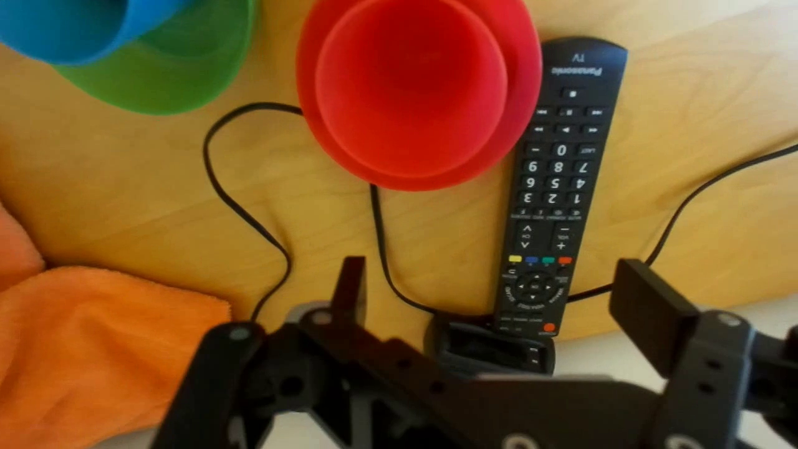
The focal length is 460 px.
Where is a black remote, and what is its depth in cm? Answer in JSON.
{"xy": [561, 145], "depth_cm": 26.8}
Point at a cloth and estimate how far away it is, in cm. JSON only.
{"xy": [103, 329], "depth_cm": 35.4}
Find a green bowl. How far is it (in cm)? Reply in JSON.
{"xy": [170, 70], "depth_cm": 26.6}
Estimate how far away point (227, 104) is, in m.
0.291
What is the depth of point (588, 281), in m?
0.357
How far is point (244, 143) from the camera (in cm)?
30.7
